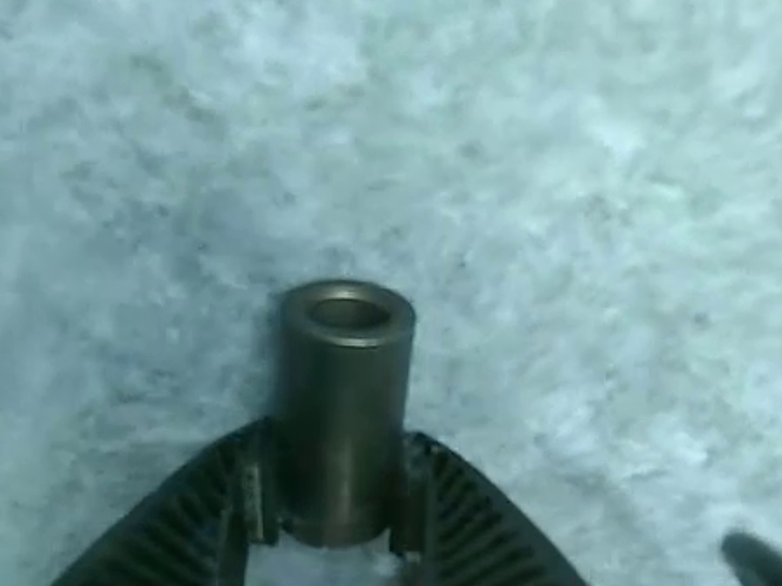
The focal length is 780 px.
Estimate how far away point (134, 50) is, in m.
0.096
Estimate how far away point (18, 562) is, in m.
0.130
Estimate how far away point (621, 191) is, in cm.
10.2
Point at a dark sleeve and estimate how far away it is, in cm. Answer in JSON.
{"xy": [346, 389], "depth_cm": 9.8}
